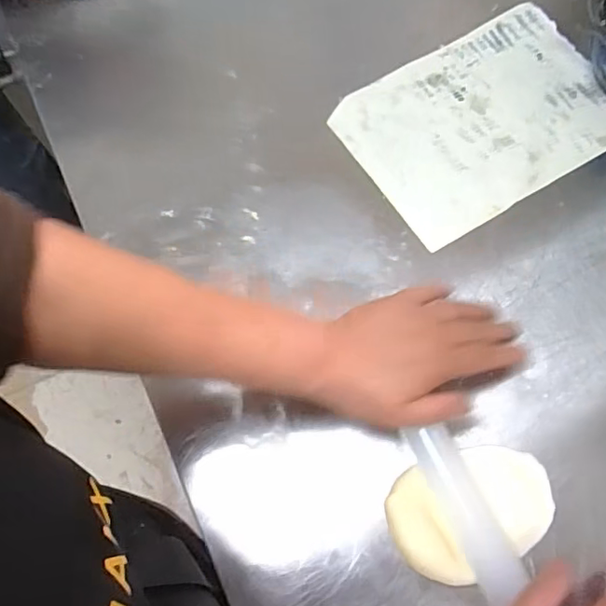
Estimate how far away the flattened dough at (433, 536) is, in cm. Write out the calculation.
Opposite edges: (384, 514), (555, 514)
Actual span ≈ 11.9 cm
Span in pixels = 555 - 384 = 171 px
Focal length ≈ 550 px
Depth = focal length × actual span / span in pixels = 550 × 11.9 / 171 = 38.3 cm
